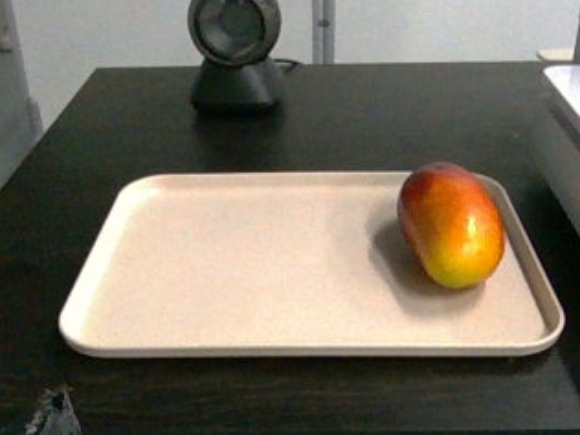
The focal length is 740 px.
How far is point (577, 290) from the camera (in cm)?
47.5
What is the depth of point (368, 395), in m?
0.403
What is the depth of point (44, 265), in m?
0.523
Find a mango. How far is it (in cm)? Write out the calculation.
Pixel: (450, 226)
Opposite edges: (409, 246), (496, 203)
Size in the image = √((496 − 409)² + (246 − 203)²) = 97 px
Physical size ≈ 6.2 cm
Distance from the camera = focal length × physical size / size in the image = 740 × 6.2 / 97 = 47.3 cm
